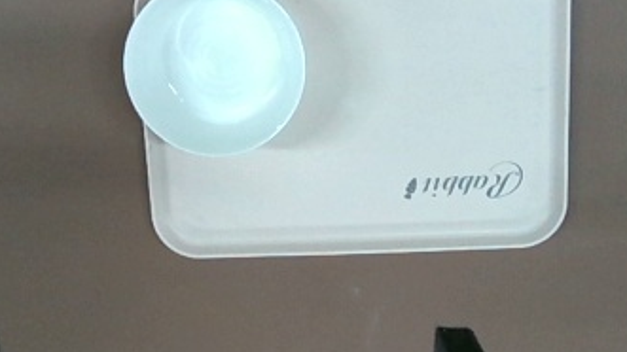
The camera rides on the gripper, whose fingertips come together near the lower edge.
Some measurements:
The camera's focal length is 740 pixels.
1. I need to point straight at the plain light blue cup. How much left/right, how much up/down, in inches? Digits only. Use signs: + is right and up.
-1.1, 1.5
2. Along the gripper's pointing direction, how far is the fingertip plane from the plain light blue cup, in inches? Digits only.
14.1
